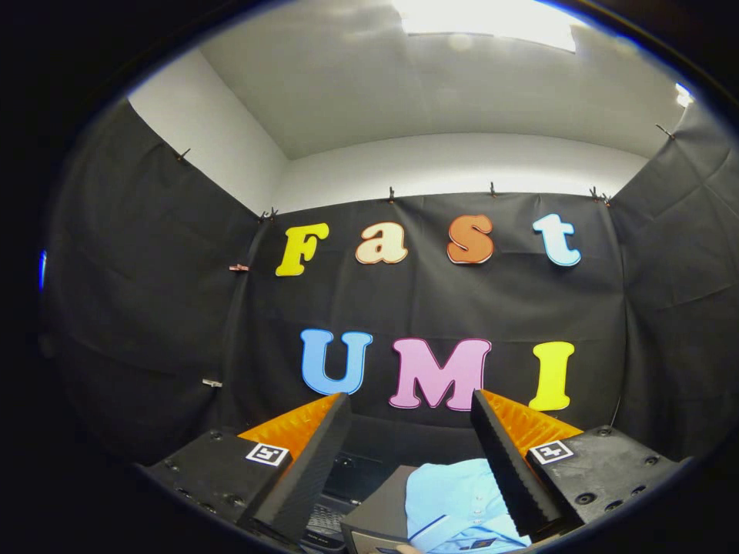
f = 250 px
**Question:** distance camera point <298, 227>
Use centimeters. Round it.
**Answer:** about 138 cm

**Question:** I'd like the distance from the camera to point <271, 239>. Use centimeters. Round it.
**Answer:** about 141 cm

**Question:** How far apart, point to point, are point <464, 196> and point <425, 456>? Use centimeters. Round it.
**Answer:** about 130 cm

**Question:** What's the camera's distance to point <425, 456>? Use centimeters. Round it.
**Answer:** about 64 cm

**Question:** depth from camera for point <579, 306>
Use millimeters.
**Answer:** about 700 mm

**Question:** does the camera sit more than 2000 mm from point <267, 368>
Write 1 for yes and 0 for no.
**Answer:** 0

